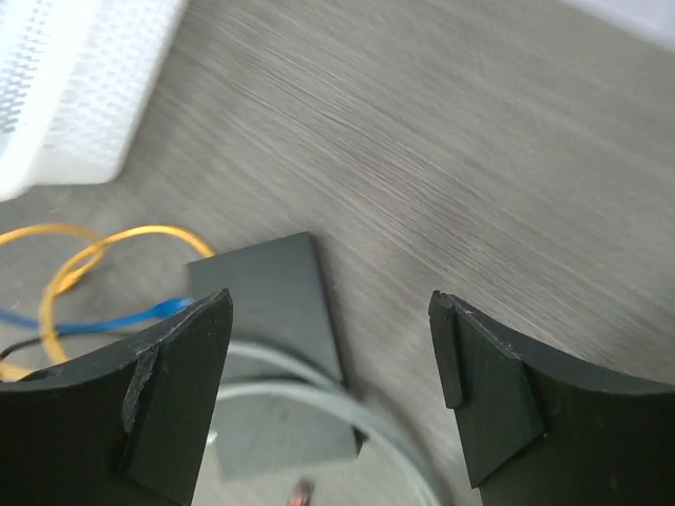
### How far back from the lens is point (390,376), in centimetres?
29.5 centimetres or so.

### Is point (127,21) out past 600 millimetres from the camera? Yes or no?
no

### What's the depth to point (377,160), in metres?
That's 0.313 metres.

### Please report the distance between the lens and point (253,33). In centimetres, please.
35.7 centimetres from the camera.

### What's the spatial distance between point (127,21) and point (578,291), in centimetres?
It's about 38.3 centimetres.

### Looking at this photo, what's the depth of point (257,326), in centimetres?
Looks like 29.3 centimetres.

